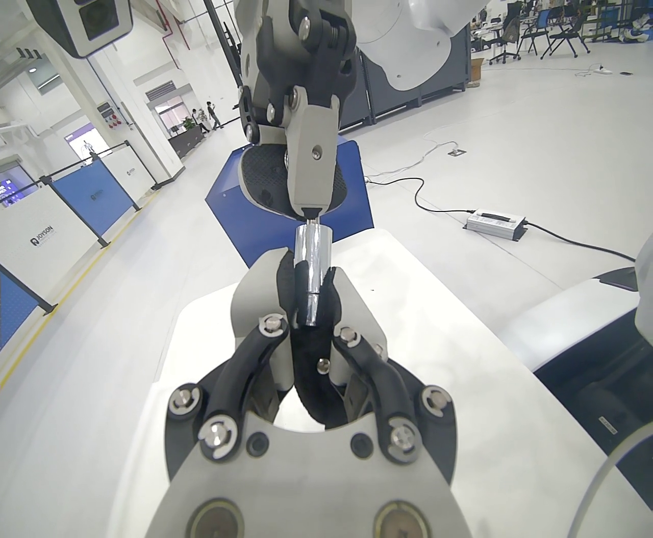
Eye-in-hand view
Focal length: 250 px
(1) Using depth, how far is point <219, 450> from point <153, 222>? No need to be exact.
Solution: 4433 mm.
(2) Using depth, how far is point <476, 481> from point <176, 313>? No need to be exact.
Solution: 1866 mm.
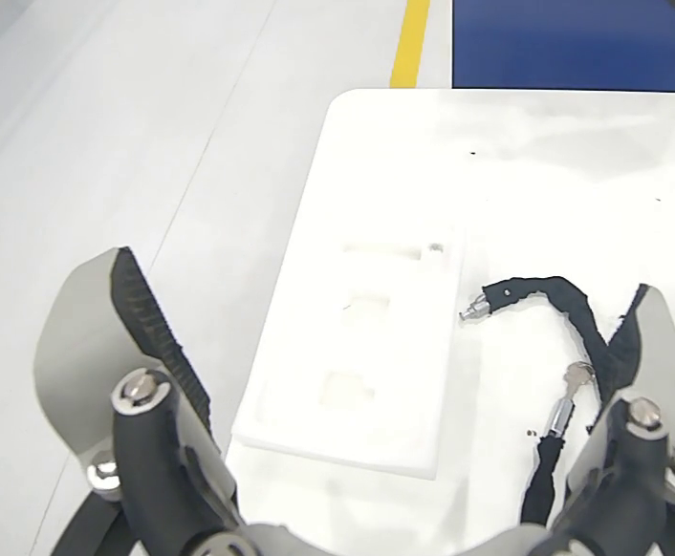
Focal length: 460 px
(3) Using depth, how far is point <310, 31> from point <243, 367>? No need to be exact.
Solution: 1448 mm.
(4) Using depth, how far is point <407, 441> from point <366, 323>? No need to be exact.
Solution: 135 mm.
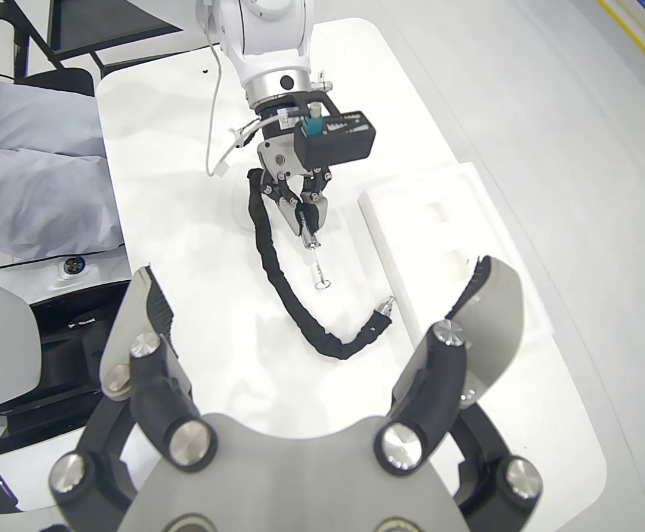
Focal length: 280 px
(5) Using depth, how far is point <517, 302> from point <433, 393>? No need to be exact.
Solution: 39 mm.
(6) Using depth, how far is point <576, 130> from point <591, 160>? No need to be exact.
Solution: 172 mm.
